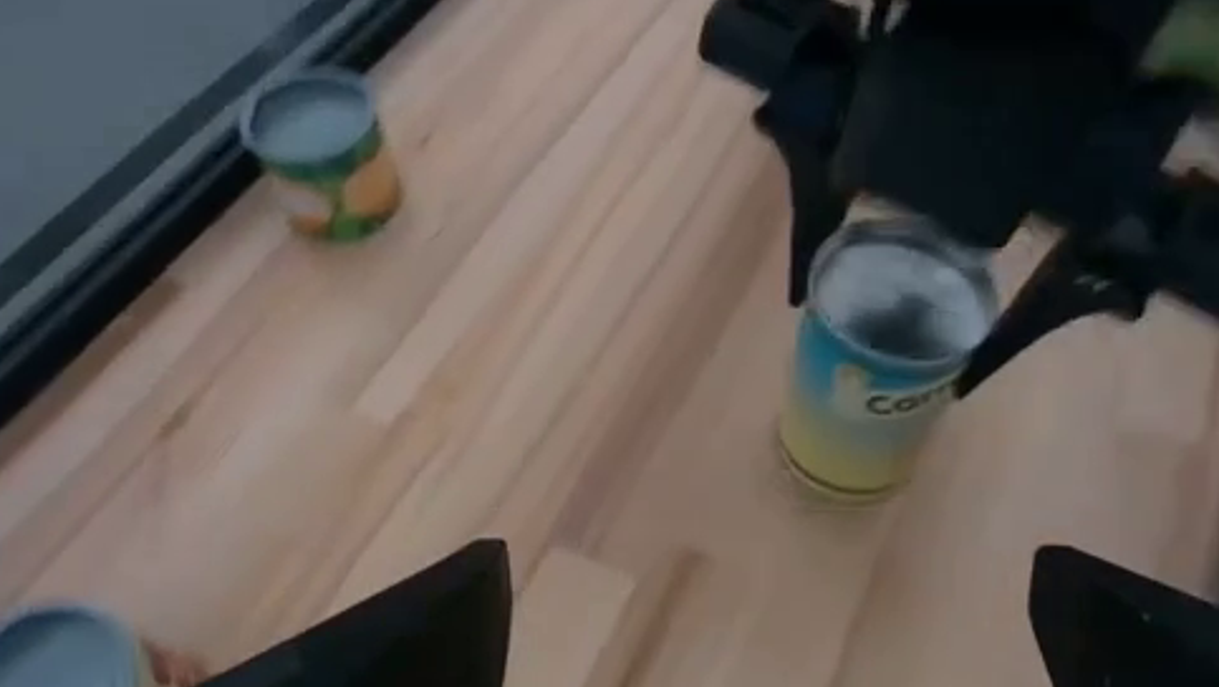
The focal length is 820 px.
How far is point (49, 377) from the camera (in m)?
0.389
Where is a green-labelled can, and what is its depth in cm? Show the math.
Location: (309, 122)
Edge pixels: (292, 75), (347, 238)
Apparent size = √((347 − 292)² + (238 − 75)²) = 172 px
True size ≈ 8.4 cm
Depth = focal length × true size ÷ apparent size = 820 × 8.4 ÷ 172 = 40.0 cm
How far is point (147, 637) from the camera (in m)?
0.337
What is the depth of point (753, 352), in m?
0.429
